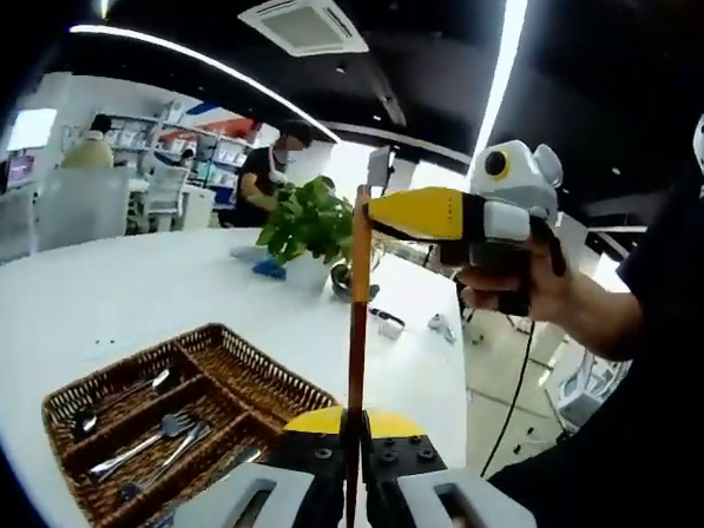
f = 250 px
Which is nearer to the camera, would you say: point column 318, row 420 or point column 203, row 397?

Point column 318, row 420.

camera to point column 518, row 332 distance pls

Around 348.8 cm.

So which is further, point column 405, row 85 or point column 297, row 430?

Point column 405, row 85.

